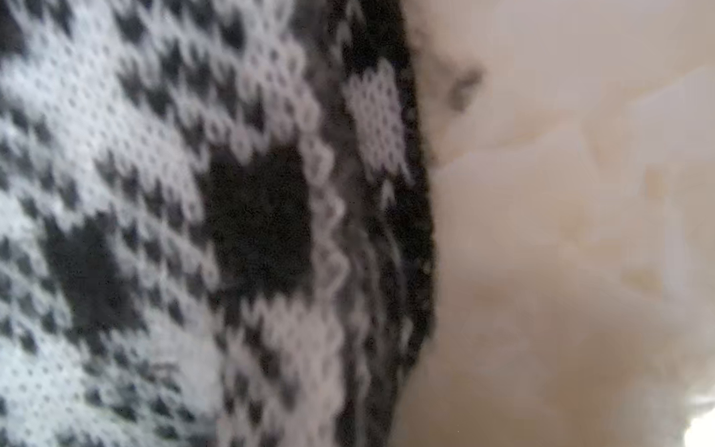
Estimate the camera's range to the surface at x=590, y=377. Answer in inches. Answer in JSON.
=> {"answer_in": 3.5}
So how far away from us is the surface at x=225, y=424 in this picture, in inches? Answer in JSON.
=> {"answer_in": 2.7}
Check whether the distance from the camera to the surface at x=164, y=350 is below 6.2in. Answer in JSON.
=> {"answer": true}
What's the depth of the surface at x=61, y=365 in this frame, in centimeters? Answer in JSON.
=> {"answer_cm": 7.9}
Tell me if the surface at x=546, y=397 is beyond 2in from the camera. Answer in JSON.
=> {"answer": true}
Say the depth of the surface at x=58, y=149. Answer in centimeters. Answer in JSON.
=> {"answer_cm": 6.4}
